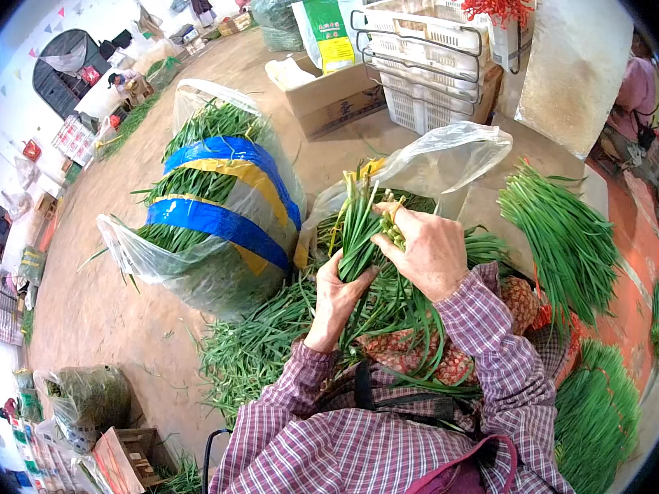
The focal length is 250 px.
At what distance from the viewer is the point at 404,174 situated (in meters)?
0.81

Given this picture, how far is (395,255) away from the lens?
0.908 feet

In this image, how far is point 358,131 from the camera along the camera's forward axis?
3.726 ft

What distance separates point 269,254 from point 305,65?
100.4 centimetres

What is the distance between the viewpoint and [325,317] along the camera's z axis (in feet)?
1.08

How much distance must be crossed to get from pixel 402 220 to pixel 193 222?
16.01 inches

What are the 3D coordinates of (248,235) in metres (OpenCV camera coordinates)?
(-0.181, -0.026, 0.551)

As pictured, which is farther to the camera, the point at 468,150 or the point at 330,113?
the point at 330,113

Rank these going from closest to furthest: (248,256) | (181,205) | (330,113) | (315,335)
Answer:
(315,335), (181,205), (248,256), (330,113)

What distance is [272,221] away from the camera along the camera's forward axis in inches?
24.80

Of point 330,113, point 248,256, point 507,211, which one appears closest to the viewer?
point 507,211

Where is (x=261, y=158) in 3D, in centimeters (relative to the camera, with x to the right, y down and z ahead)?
(-15.4, -20.3, 54.2)

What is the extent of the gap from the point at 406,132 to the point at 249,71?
1.73m

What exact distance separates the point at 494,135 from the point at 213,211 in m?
0.56

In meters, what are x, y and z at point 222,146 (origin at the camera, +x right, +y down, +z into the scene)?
(-0.238, -0.226, 0.498)

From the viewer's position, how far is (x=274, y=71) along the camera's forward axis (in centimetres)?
91.9

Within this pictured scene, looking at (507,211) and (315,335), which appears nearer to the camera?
(315,335)

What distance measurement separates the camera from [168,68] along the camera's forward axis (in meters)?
2.66

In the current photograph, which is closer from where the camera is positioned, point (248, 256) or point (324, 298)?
point (324, 298)

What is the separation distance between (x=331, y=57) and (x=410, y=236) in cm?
114.0

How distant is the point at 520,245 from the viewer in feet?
1.36

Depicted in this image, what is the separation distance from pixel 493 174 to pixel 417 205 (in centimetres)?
42.2

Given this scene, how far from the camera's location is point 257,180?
1.742 feet
